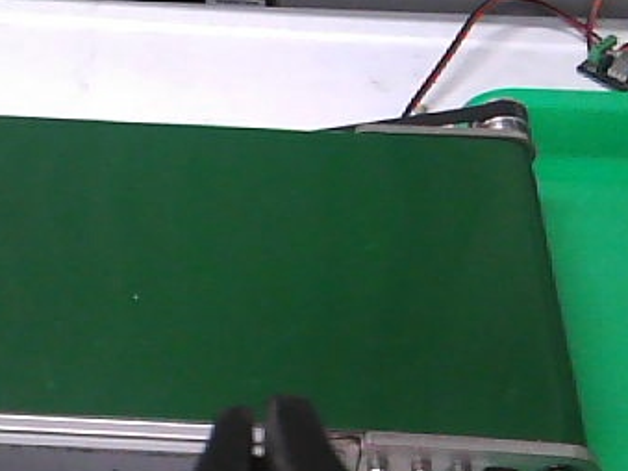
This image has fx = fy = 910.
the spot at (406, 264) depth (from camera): 14.3 inches.
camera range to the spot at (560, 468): 12.4 inches.
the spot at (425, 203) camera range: 15.1 inches.
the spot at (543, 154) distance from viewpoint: 19.7 inches.
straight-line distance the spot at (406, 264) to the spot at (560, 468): 3.7 inches.
